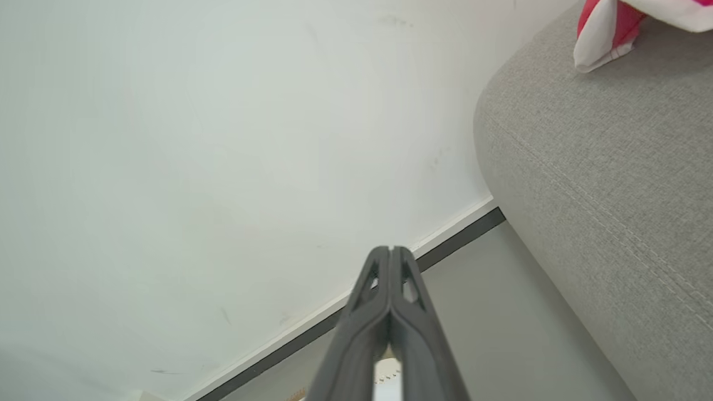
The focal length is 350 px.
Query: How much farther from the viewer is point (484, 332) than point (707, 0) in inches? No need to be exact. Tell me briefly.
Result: Around 15 in deeper.
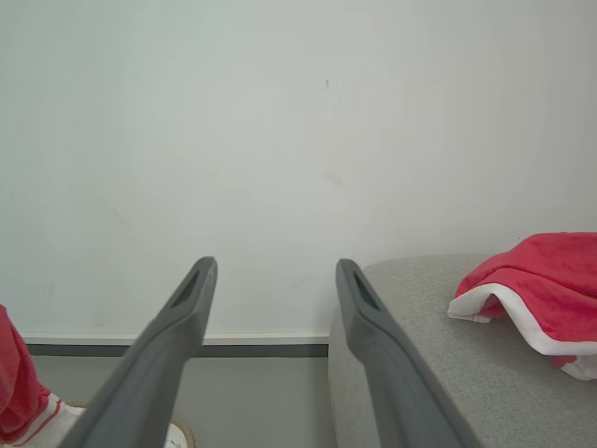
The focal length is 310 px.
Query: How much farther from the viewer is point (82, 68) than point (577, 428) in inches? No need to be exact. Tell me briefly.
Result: Around 11 in deeper.
